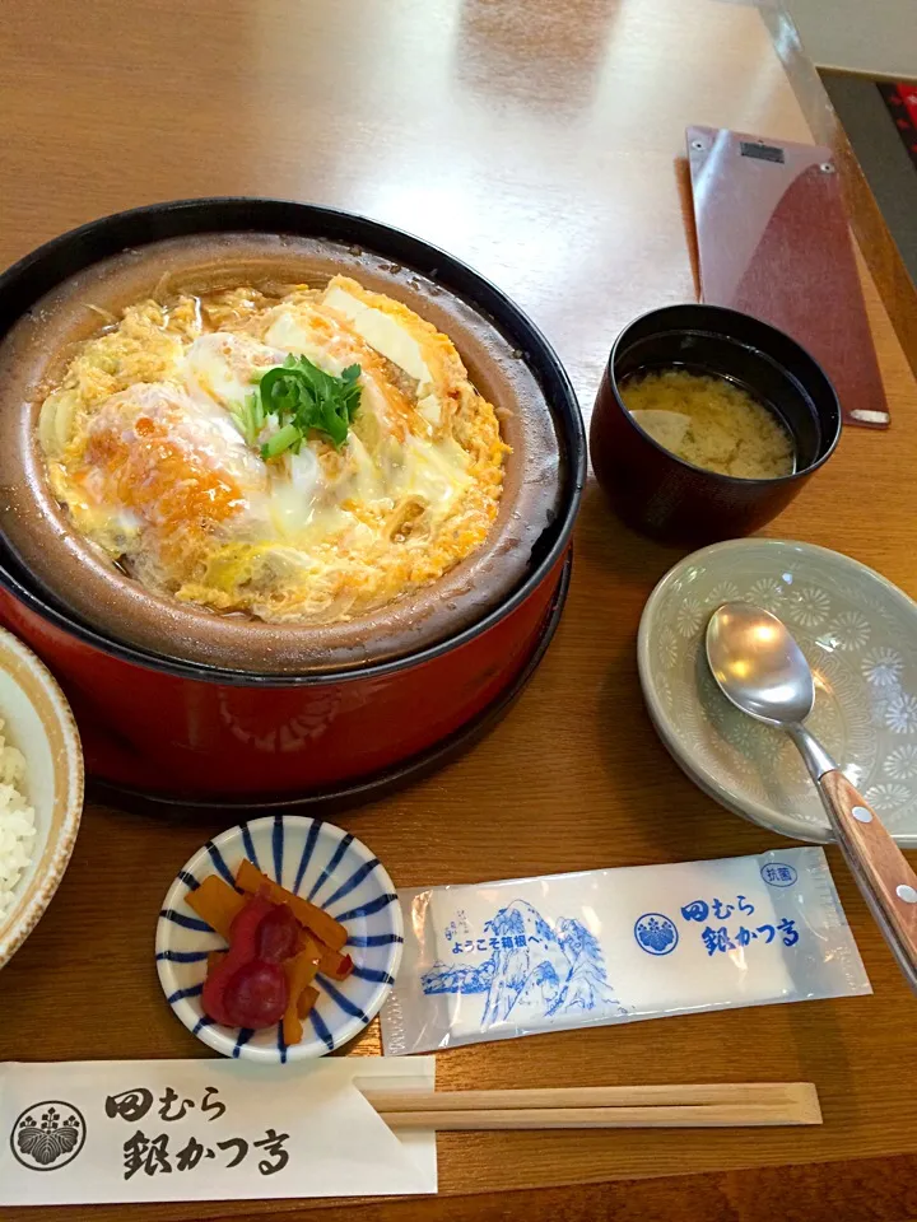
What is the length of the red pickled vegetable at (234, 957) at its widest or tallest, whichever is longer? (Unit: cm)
4.6 centimeters.
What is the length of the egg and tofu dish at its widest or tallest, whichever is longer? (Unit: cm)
18.1 centimeters.
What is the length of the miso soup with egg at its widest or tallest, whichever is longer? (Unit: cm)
9.2 centimeters.
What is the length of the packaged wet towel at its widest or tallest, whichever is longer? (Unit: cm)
17.5 centimeters.
